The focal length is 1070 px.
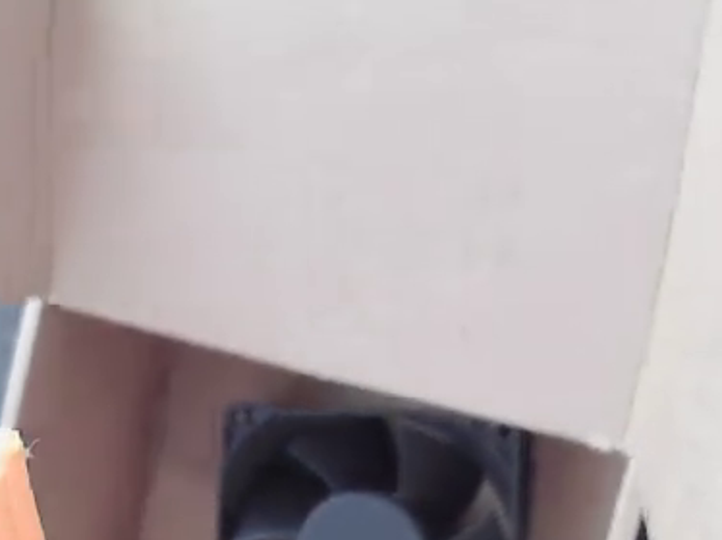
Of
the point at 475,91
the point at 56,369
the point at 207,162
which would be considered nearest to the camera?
the point at 475,91

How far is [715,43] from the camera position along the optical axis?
0.196 metres

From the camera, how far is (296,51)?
23.8 cm

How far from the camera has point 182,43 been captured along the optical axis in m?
0.249

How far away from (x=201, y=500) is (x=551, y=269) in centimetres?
18.6

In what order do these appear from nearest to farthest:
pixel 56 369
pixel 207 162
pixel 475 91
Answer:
pixel 475 91 < pixel 207 162 < pixel 56 369

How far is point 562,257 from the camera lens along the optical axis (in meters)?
0.229

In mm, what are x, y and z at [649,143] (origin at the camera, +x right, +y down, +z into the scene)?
(60, -27, 214)

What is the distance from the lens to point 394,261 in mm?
244

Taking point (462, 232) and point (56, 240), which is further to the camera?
point (56, 240)

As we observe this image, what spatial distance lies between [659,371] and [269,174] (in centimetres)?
10.0

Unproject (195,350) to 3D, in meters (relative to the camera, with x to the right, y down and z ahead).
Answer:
(-0.059, 0.028, 0.374)

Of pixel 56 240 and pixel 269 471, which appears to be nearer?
pixel 56 240

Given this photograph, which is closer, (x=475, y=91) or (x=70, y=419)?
(x=475, y=91)

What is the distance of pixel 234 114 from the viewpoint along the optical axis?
24.9 cm

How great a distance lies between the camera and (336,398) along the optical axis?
1.167 ft

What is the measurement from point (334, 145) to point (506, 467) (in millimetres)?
128

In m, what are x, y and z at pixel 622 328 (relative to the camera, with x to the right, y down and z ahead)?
(0.057, 0.013, 0.229)

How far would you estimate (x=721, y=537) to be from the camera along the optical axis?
0.170 meters

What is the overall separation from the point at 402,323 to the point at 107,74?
0.320ft

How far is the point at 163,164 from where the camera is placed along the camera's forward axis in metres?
0.261

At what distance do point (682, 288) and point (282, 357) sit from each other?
0.103 m

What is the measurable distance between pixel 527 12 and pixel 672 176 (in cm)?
4.6
